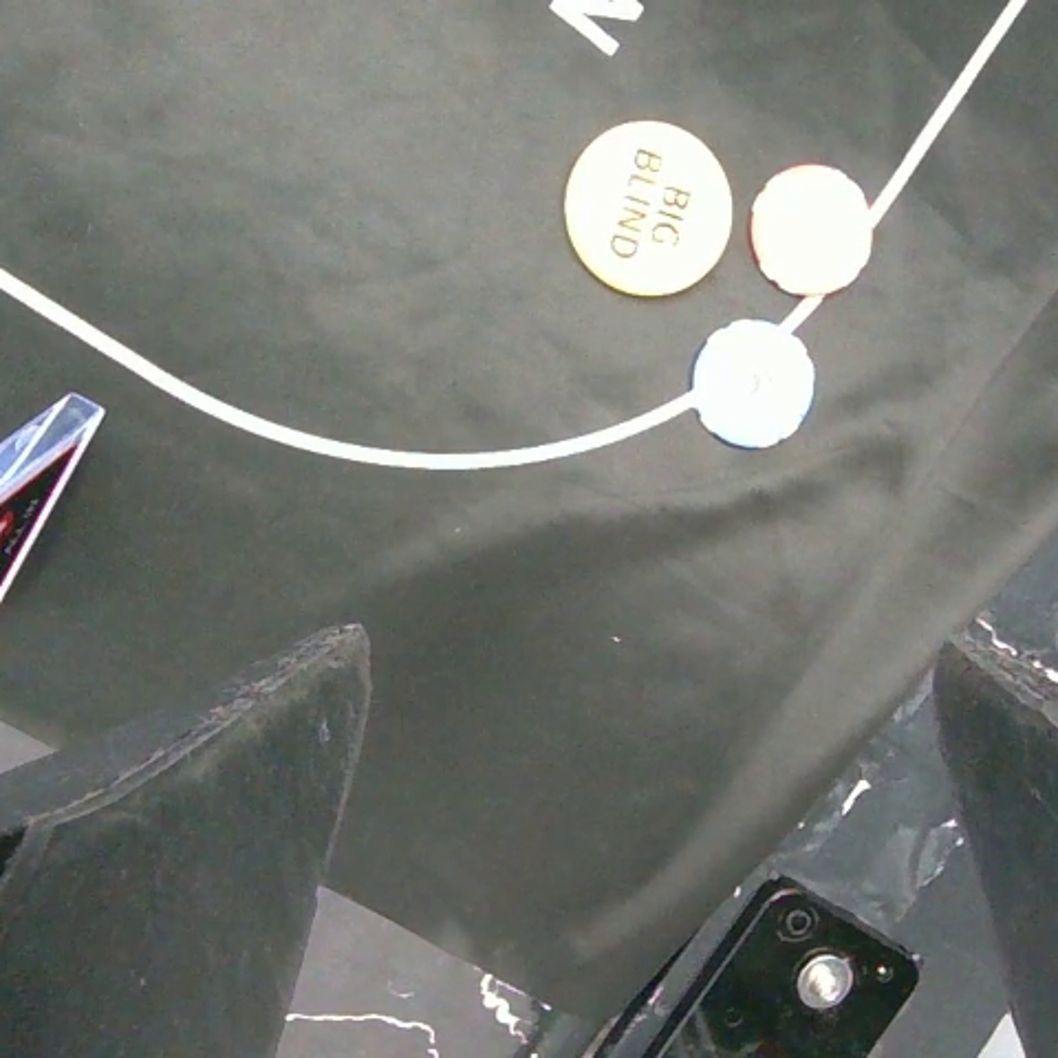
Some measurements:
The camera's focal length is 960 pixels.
What's the actual width across the yellow button @ (649, 188), in millimetres? Answer: 50
Could you tell me whether the white poker chip @ (752, 373) would fit into a gap 90 mm wide? Answer: Yes.
How far apart are the yellow button @ (649, 188) and the white poker chip @ (752, 373) in real space, point to point, in millimetres? Answer: 64
distance from camera to the yellow button @ (649, 188), in millimetres? Answer: 285
